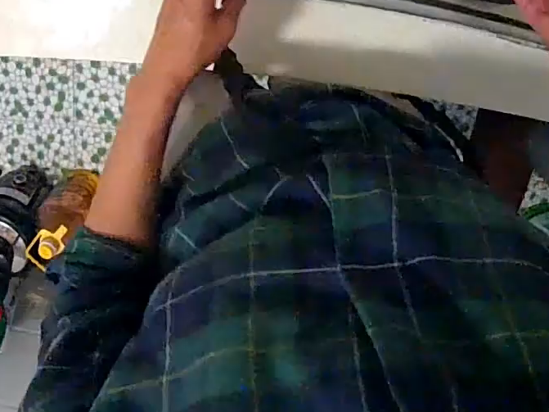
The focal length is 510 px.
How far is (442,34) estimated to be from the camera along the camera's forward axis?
573 millimetres

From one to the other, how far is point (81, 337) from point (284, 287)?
147mm

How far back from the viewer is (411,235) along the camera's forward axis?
0.271 metres

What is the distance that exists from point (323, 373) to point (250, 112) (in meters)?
0.278

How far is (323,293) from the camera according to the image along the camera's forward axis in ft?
0.834

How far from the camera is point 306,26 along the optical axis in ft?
1.815

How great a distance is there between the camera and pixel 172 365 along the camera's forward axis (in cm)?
24.5

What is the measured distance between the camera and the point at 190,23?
1.224 feet

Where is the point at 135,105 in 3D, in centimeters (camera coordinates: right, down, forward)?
(-11.2, -7.9, 38.8)

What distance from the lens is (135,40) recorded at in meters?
0.512

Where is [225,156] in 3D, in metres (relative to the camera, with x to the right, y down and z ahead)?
(-0.040, -0.041, 0.418)

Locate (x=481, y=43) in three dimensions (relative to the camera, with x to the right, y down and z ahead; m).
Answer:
(0.258, -0.203, 0.572)

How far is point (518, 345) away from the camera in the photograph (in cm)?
20.9

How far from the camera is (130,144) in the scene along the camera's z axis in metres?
0.388
